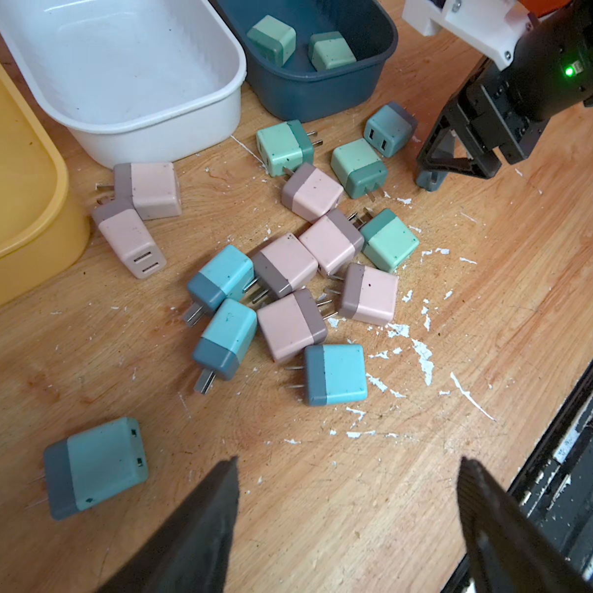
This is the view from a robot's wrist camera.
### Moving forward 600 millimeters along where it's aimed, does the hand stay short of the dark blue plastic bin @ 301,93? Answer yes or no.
no

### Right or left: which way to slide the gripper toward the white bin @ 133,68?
Left.

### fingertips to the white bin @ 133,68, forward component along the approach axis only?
Roughly 340 millimeters.

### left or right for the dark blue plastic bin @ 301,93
Left!

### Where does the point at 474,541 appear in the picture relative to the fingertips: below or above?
Below.

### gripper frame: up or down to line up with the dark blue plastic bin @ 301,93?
Up.

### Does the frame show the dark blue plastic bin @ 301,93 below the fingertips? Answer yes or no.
No.

